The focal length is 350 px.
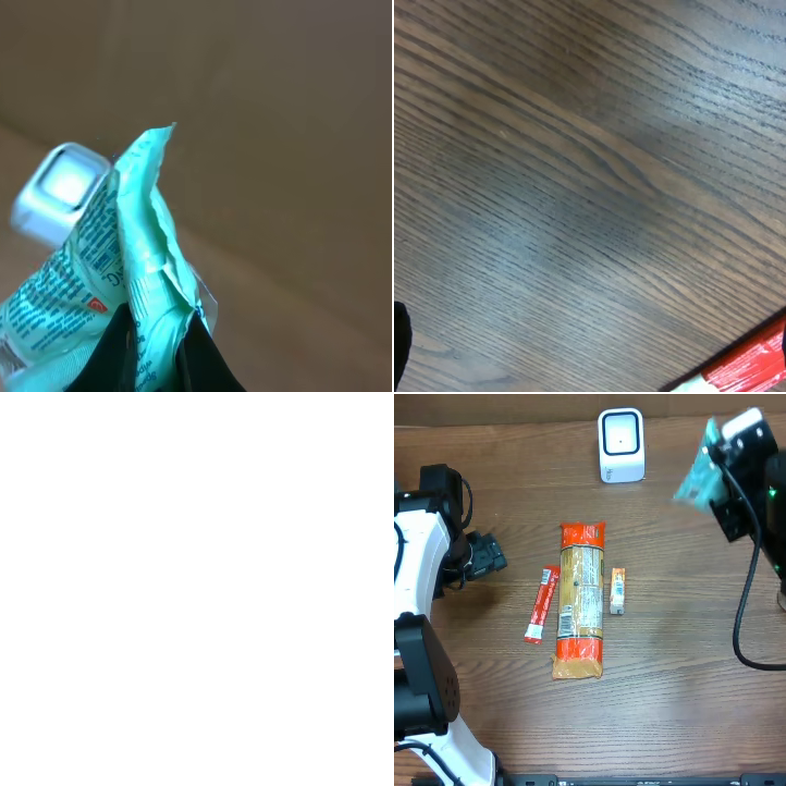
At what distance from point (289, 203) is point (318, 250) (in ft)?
0.33

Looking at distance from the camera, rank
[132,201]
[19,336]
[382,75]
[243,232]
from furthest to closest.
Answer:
1. [243,232]
2. [382,75]
3. [19,336]
4. [132,201]

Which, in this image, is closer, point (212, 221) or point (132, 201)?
point (132, 201)

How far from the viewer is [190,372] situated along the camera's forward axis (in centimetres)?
6.1

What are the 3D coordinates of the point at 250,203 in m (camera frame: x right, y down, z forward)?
(0.084, 0.013, 0.556)

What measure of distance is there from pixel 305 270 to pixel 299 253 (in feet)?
0.14

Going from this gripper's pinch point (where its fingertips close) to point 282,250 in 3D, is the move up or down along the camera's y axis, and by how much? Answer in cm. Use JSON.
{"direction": "down", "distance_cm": 5.6}

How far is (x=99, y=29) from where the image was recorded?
0.45 metres

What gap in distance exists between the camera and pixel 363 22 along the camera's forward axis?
0.37 m

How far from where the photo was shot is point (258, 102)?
451mm

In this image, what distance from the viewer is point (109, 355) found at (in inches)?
2.55

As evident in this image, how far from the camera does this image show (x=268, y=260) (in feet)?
2.04

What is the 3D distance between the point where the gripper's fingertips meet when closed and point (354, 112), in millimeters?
403

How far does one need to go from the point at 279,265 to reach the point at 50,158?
0.41 metres

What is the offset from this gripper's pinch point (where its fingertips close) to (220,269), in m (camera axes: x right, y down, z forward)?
(0.048, 0.085, 0.488)

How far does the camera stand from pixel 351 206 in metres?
0.50

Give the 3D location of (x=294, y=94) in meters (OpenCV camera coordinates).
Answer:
(0.116, -0.121, 0.432)

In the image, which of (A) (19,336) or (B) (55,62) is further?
(B) (55,62)

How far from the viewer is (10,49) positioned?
51.6 centimetres

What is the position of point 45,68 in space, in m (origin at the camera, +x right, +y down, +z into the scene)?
(-0.231, -0.194, 0.520)

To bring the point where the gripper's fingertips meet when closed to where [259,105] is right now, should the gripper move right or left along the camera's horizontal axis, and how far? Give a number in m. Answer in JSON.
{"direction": "right", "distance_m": 0.088}

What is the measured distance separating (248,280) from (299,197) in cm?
16.6

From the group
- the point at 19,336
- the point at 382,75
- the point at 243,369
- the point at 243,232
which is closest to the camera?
the point at 19,336

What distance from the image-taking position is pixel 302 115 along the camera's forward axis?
0.45 meters

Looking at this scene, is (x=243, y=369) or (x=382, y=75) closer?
(x=382, y=75)

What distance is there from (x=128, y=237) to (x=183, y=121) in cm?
43.2

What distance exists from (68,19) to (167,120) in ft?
0.62
